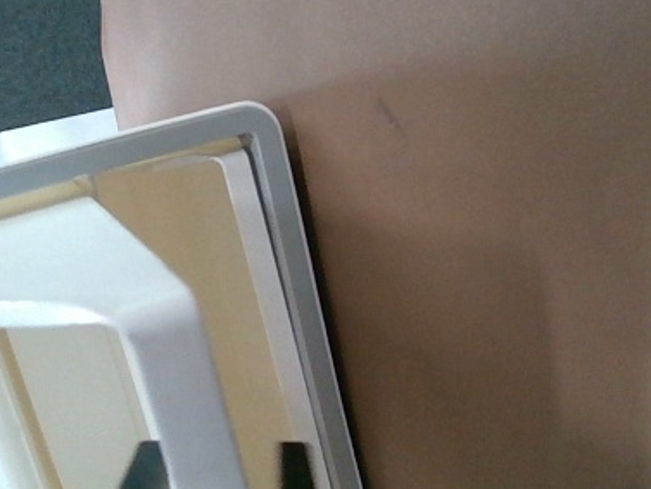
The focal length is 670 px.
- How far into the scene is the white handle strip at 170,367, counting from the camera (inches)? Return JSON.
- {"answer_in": 5.0}
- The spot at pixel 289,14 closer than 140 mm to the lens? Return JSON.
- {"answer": false}
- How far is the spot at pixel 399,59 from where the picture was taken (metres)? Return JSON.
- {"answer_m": 0.201}
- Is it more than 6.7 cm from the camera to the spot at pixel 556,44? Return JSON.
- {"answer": true}
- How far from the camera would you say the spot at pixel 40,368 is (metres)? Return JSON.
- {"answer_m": 0.272}
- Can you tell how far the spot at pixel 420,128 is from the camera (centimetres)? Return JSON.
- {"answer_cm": 20.2}
